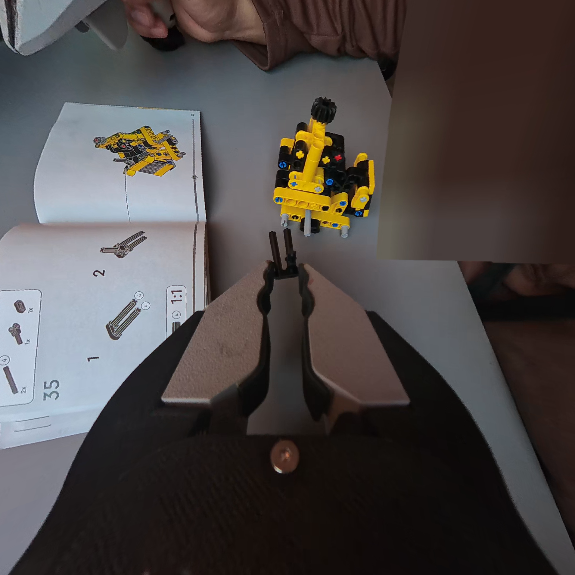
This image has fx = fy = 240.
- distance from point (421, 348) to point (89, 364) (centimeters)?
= 20.0
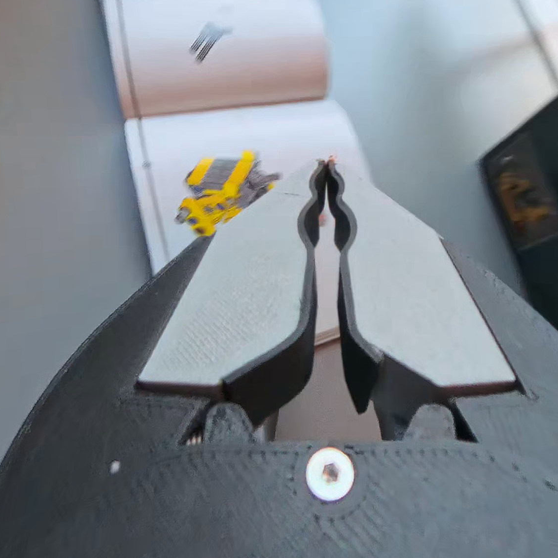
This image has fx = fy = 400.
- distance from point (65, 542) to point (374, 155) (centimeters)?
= 19.0
